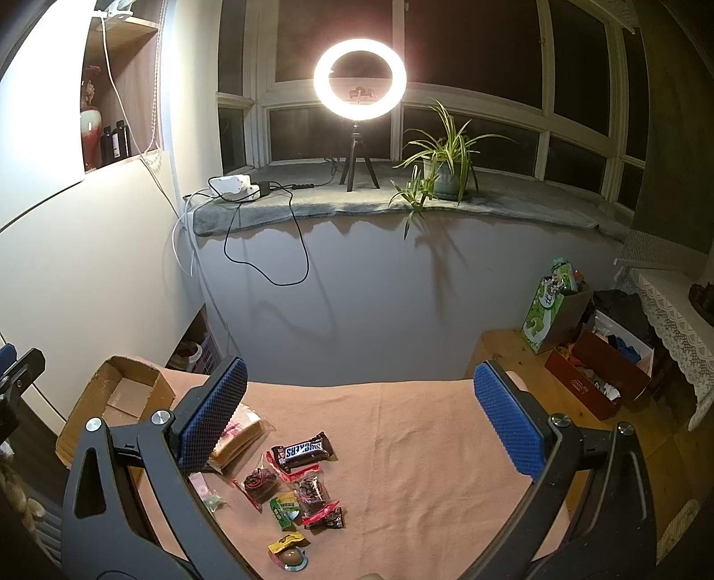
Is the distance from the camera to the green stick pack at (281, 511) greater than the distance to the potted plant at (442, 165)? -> No.
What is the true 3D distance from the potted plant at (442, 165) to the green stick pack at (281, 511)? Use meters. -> 0.765 meters.
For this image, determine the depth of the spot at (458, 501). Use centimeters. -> 25.9 centimeters.
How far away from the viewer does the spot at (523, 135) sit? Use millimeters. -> 1208 millimeters.
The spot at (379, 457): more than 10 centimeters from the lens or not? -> Yes.
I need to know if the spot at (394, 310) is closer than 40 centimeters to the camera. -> No.
